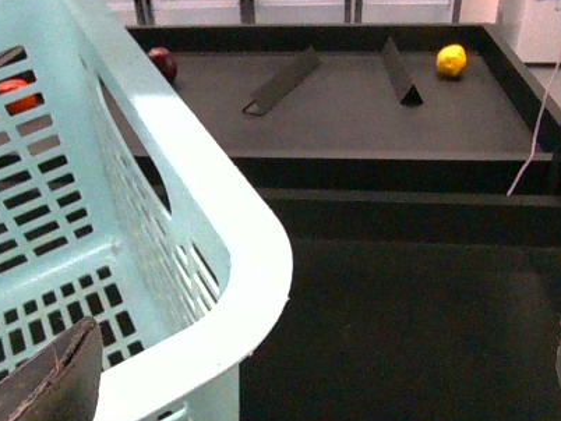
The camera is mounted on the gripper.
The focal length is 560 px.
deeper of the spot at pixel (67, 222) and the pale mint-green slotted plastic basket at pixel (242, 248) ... the spot at pixel (67, 222)
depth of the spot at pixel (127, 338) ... 35.3 cm
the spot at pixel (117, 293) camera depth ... 39.2 cm
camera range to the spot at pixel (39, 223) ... 38.1 cm
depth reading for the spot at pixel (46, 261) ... 39.4 cm
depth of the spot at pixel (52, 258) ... 39.5 cm
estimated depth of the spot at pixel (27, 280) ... 39.1 cm
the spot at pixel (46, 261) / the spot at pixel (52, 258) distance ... 0.4 cm
